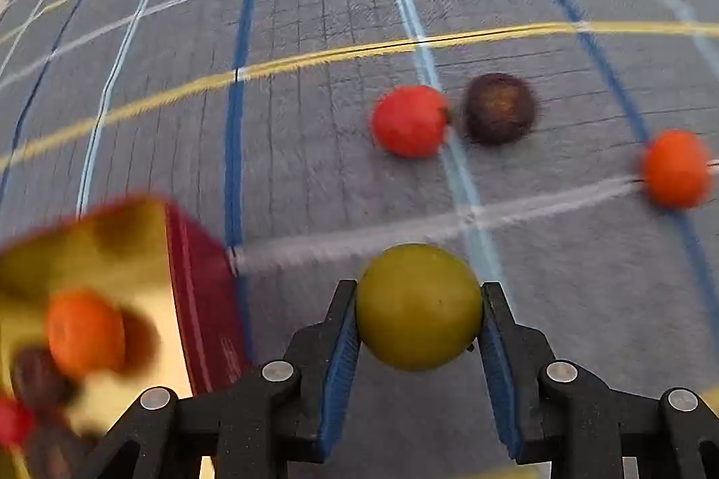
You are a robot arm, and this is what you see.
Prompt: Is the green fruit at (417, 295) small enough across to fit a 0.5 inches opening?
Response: no

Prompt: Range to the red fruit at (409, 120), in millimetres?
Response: 170

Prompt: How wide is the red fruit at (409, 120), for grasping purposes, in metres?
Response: 0.033

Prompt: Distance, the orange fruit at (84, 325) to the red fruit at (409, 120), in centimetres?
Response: 16.4

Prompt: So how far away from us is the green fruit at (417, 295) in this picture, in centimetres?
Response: 10.0

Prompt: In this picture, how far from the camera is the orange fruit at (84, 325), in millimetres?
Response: 120

